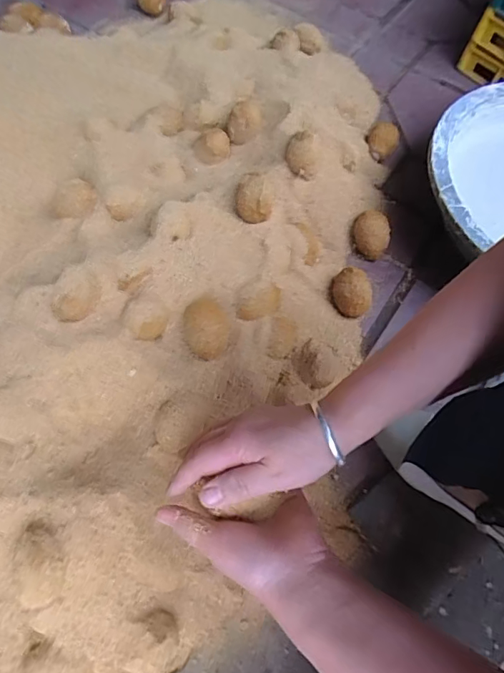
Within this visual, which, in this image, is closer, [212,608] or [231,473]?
[231,473]

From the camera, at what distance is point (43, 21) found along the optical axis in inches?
30.12

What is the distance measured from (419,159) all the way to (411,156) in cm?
1.3

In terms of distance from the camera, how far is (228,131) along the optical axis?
2.154 ft

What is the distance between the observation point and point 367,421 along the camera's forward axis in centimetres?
34.8

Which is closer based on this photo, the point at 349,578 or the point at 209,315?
the point at 349,578

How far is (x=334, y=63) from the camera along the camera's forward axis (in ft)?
2.756

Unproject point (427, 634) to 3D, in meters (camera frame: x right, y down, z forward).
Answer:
(0.102, 0.173, 0.292)

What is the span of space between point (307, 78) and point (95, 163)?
1.233 ft

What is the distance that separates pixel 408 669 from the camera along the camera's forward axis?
275 millimetres

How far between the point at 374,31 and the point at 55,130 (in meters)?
0.681

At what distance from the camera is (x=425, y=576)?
0.512m

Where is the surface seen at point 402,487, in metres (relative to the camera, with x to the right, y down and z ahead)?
(0.166, 0.165, 0.541)

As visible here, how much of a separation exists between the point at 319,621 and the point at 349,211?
52.4 cm

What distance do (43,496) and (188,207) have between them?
0.348 metres

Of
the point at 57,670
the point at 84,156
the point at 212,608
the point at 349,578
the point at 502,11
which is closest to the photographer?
the point at 349,578

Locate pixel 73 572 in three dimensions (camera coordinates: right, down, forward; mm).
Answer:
(-155, 202, 413)

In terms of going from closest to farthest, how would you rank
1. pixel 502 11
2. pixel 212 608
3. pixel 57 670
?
pixel 57 670
pixel 212 608
pixel 502 11

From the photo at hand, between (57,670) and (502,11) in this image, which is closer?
(57,670)

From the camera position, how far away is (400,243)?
2.568ft

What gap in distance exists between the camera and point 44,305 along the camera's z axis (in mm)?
499

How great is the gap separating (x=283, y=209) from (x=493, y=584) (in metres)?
0.546

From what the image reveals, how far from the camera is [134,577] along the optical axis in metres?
0.431
